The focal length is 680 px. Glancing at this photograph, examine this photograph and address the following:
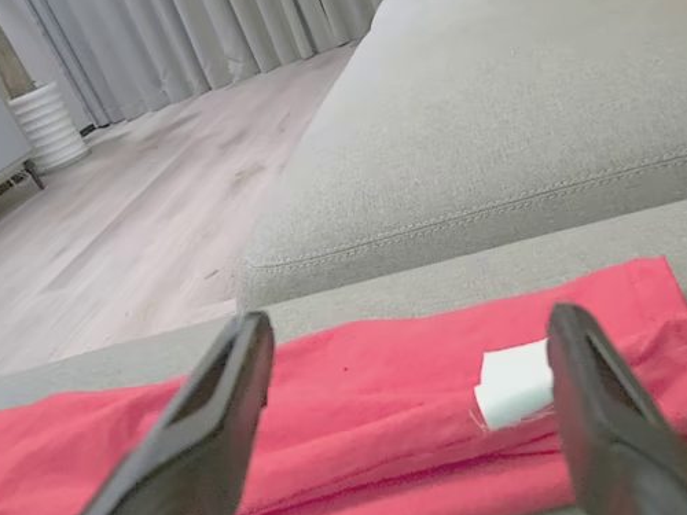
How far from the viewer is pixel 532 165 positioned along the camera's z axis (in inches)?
20.57

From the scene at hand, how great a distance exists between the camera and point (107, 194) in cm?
249.9

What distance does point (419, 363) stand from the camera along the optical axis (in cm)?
26.2

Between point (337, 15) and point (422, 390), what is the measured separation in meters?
3.526

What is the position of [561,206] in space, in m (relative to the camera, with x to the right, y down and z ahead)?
(0.164, -0.038, 0.501)

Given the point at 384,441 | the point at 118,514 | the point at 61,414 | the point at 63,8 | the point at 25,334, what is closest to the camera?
the point at 118,514

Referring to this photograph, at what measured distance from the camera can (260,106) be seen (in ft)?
9.633

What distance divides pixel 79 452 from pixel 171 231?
1.646m

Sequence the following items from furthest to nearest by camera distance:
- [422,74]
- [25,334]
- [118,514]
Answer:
[25,334], [422,74], [118,514]

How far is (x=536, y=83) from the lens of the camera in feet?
2.052

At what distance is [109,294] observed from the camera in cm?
162.8

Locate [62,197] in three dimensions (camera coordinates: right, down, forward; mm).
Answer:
(-1096, -235, 2769)

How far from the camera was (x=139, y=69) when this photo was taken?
3800 millimetres

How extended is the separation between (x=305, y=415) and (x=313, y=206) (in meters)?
0.368

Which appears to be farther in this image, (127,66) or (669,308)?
(127,66)

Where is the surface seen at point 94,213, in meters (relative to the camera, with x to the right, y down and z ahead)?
(-0.830, -0.145, 2.353)

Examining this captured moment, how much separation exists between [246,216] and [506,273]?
4.788 feet

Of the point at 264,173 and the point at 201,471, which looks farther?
the point at 264,173

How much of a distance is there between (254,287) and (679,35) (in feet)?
1.514

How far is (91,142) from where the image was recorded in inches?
145.59

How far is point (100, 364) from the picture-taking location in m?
0.431

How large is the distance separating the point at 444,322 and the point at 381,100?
0.536m

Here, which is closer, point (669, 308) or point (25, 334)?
point (669, 308)
